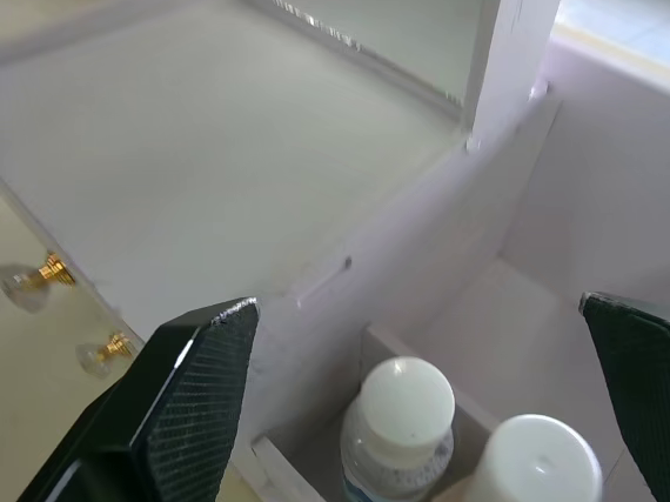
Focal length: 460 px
Is the white round cap at column 406, row 401 more than 0.05 meters wide, edge to edge? (yes/no)
no

Say the depth of the white round cap at column 406, row 401.
0.118 meters

